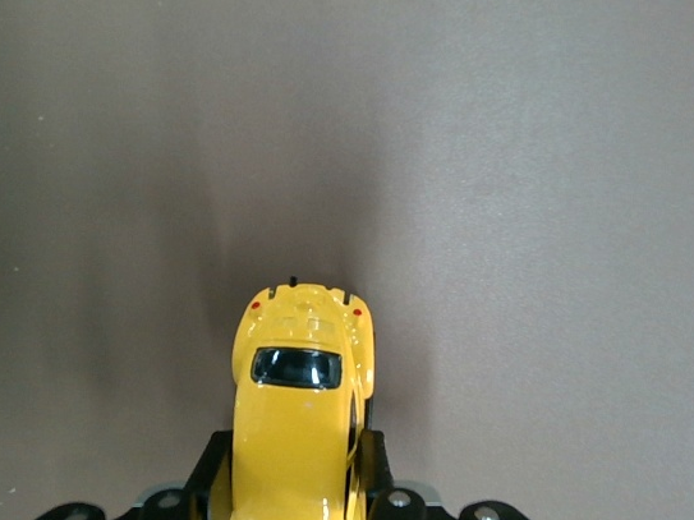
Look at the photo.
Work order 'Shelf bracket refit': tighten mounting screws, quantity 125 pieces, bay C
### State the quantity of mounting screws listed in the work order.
125 pieces

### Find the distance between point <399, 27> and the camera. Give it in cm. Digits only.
16

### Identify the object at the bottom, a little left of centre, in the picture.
A yellow toy car

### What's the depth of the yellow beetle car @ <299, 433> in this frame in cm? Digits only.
14

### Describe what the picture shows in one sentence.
A yellow toy car sits between the black jaws of a gripper, over a plain grey surface.

